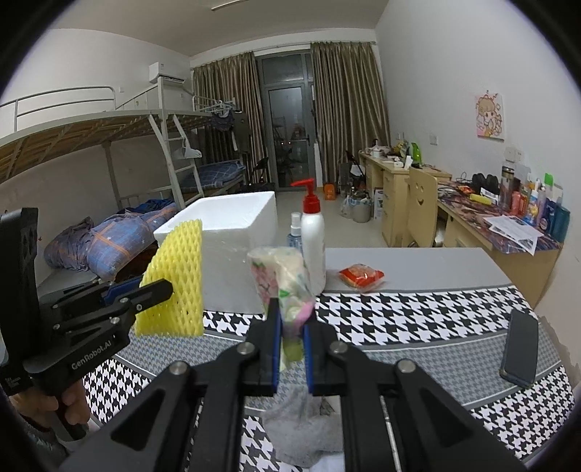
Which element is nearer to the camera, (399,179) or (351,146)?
(399,179)

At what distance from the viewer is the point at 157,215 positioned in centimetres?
158.5

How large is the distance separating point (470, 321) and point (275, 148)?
3.940m

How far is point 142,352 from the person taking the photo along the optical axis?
11.02 inches

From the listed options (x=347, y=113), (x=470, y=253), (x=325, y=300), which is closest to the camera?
(x=325, y=300)

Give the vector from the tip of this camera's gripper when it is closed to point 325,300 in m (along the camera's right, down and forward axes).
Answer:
(0.059, 0.055, 0.245)

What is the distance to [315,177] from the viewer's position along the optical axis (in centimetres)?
378.8

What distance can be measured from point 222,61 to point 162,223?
332.3 cm

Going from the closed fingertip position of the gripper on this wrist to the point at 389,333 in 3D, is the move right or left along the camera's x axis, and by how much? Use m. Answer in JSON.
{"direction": "right", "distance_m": 0.146}

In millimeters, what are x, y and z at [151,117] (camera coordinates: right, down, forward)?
(-1159, -1081, 1355)

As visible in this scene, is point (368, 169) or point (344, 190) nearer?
point (368, 169)

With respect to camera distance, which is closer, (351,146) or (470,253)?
(470,253)

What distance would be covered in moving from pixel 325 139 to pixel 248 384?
375.0cm

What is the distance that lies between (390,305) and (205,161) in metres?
4.167

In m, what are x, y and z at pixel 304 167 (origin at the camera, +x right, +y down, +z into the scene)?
(0.235, -1.406, 3.772)

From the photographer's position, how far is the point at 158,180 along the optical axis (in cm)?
269.4

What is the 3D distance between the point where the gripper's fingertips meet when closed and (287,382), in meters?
0.174

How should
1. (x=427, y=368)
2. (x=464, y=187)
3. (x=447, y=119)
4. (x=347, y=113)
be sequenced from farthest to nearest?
(x=347, y=113), (x=447, y=119), (x=464, y=187), (x=427, y=368)

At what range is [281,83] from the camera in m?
3.093

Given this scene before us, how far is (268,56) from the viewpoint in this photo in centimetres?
278.4

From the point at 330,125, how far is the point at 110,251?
134.21 inches

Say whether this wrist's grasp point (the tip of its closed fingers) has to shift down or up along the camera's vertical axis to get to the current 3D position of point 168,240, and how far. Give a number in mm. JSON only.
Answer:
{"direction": "up", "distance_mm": 43}

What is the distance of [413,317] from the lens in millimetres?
307

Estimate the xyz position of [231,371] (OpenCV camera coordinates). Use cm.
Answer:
(-1.9, 4.0, 6.1)

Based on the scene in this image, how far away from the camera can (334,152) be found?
335.1 centimetres

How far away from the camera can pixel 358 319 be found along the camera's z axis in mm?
326

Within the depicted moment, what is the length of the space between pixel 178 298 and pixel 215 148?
160.61 inches
